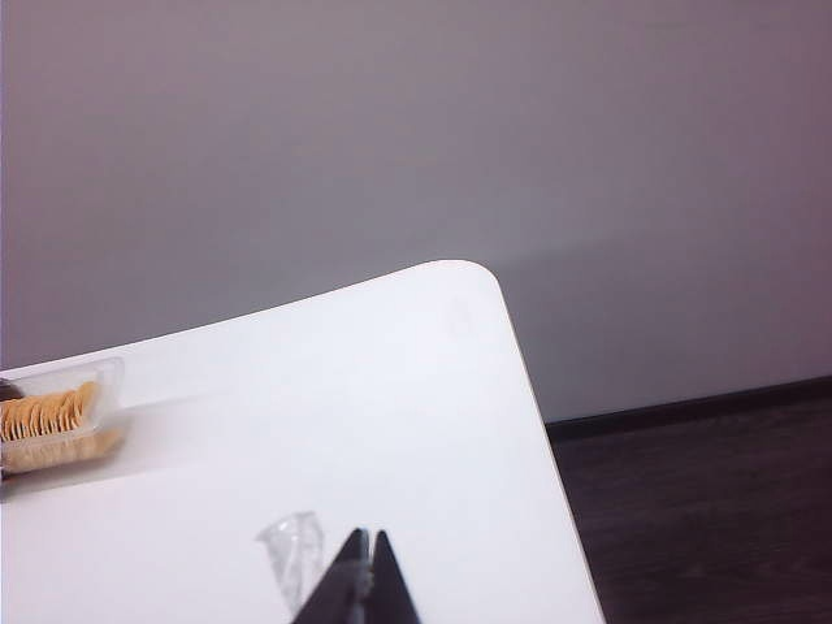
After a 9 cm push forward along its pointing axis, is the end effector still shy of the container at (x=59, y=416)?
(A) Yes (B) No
(A)
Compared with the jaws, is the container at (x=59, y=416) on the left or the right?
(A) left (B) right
(A)
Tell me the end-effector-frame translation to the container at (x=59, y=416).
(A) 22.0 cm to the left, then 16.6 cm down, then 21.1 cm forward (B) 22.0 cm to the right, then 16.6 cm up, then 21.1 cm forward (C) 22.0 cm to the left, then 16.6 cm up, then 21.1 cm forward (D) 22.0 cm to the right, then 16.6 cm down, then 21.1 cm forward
(A)
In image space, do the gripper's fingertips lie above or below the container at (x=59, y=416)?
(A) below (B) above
(A)
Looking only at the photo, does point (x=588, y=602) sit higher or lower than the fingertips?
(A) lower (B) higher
(A)
